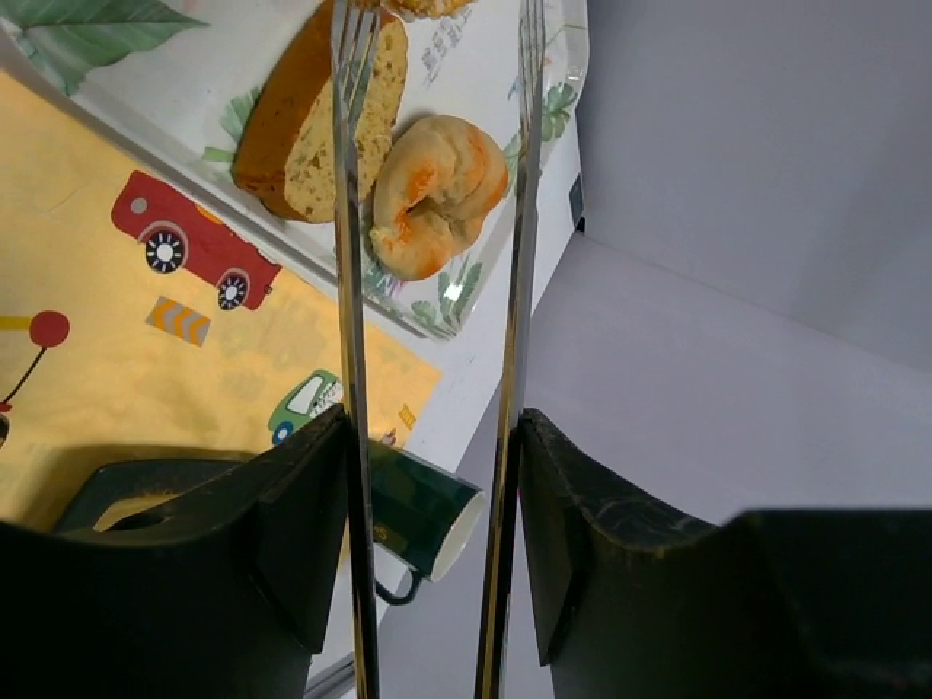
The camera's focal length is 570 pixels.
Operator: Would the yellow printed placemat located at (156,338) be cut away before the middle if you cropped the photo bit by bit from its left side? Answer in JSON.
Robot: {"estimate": "yes"}
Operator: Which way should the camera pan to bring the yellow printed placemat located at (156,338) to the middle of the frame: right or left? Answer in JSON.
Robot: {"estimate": "left"}
